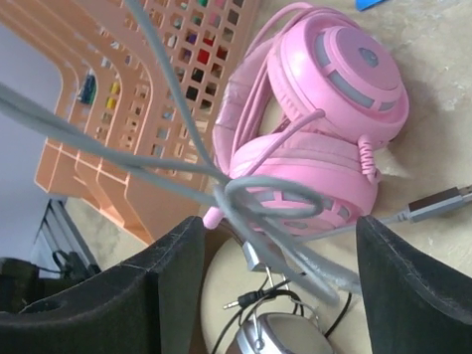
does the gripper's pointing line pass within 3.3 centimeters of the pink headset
No
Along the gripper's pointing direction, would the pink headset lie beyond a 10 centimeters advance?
Yes
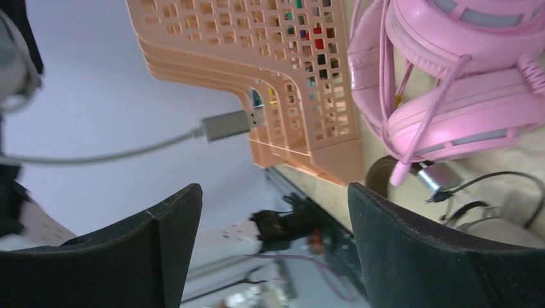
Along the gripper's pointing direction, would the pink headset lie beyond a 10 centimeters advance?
No
